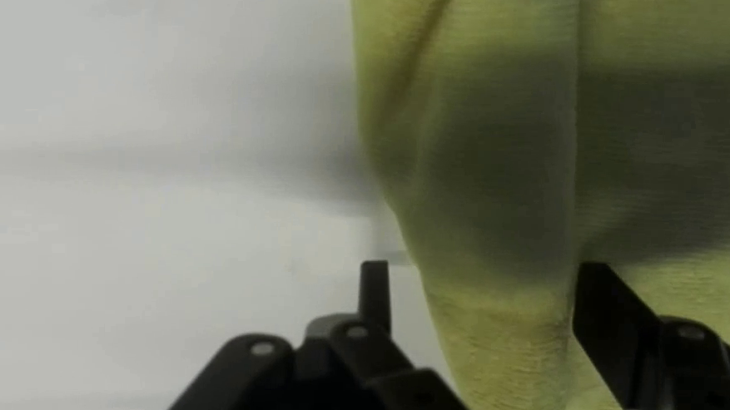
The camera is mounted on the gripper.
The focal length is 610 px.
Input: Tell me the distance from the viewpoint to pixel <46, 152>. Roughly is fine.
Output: 19 cm.
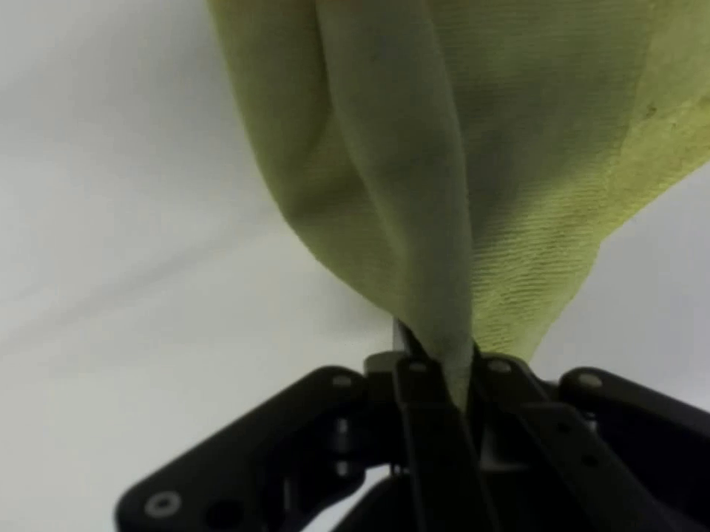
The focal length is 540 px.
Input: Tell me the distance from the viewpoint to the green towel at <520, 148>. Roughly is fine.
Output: 17 cm.
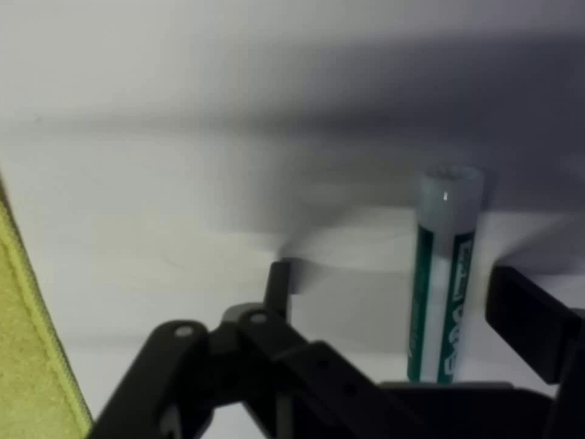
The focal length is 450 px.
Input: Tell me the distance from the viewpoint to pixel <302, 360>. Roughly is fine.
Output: 9 cm.
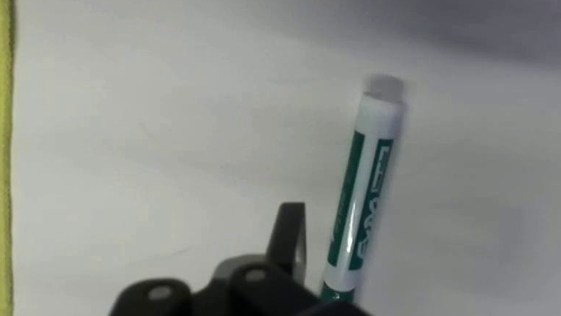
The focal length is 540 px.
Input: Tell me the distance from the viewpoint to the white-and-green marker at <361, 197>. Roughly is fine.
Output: 24 cm.
